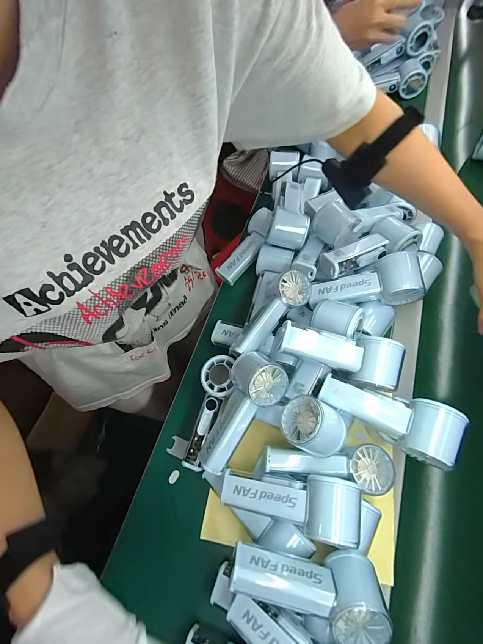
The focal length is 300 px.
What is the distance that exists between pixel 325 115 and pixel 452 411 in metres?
0.331

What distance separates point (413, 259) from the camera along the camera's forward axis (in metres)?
0.417

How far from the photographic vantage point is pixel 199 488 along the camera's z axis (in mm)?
416

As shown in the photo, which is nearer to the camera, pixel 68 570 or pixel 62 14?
pixel 62 14

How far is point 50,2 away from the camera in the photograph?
14.2cm

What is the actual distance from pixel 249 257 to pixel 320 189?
0.209 meters

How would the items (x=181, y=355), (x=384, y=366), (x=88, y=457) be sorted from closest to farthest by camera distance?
(x=384, y=366)
(x=181, y=355)
(x=88, y=457)

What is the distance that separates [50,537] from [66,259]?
9.22 inches

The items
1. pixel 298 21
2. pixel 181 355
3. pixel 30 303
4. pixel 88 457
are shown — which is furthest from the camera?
pixel 88 457

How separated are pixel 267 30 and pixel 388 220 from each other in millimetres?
337

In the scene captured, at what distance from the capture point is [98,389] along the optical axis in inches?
18.35

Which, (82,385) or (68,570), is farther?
(82,385)

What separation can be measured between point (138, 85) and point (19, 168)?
0.085m

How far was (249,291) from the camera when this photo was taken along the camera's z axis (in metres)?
0.515

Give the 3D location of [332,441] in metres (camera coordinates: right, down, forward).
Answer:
(0.105, 0.138, 0.348)

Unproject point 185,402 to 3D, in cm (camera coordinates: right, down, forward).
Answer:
(-8.7, 12.7, 47.2)

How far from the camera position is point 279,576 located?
0.298m

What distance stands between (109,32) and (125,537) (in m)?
0.485

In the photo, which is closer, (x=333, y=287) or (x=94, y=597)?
(x=94, y=597)

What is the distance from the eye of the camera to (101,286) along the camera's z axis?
211 mm

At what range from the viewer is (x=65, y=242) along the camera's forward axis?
0.191 metres

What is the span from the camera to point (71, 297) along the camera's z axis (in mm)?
201

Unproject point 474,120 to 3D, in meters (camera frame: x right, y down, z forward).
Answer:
(0.951, -0.822, 1.233)
